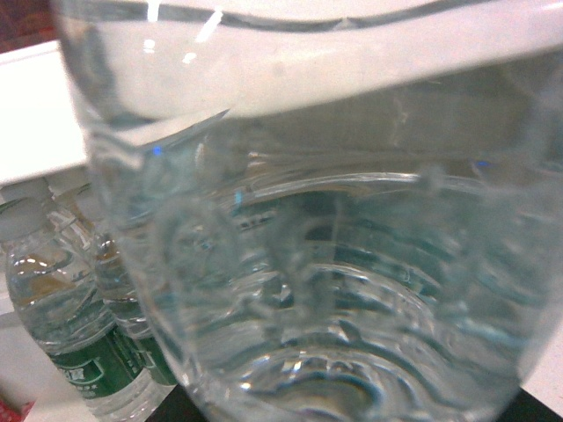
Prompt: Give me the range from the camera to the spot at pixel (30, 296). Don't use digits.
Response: Twenty-four centimetres.

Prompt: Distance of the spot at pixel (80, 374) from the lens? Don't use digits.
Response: Twenty-six centimetres.

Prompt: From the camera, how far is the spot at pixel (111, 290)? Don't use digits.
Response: Twenty-four centimetres.

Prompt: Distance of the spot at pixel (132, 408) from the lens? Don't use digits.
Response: Twenty-nine centimetres.

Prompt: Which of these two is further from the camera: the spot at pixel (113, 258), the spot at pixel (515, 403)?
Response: The spot at pixel (113, 258).

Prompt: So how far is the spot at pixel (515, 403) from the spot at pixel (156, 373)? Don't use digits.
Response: Twenty-six centimetres.

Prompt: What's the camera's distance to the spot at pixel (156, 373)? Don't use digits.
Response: Twenty-seven centimetres.

